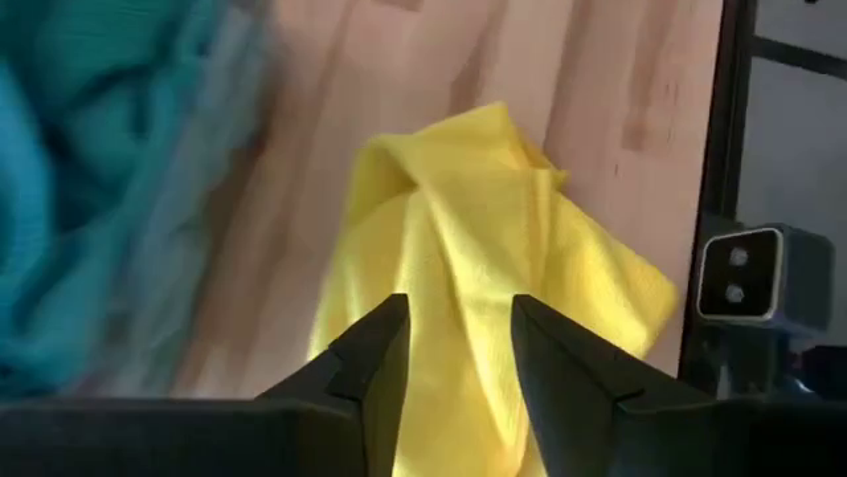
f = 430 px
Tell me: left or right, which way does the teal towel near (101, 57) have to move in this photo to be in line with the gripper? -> right
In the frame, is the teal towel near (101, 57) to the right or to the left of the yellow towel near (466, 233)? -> left
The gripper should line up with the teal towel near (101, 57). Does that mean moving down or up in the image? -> up
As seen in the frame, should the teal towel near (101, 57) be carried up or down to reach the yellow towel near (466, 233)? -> down
